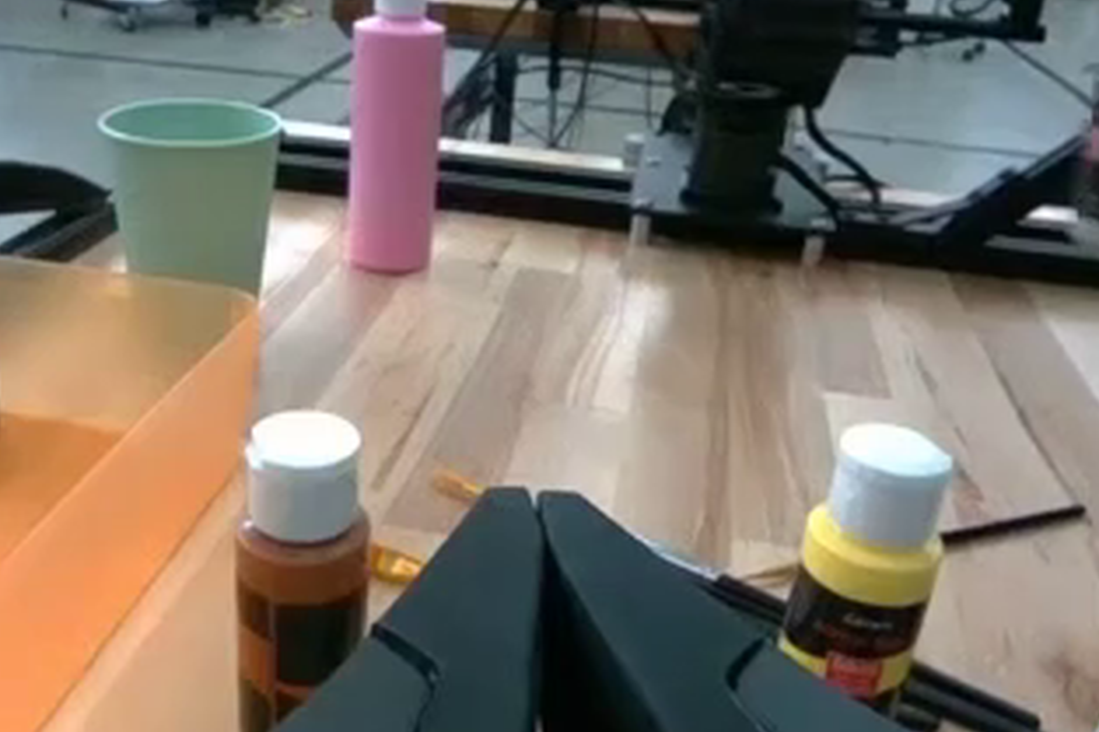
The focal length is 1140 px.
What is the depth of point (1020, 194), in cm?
75.4
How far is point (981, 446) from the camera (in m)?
0.49
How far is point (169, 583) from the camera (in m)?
0.35
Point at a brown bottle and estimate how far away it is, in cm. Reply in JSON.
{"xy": [299, 544], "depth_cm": 26.7}
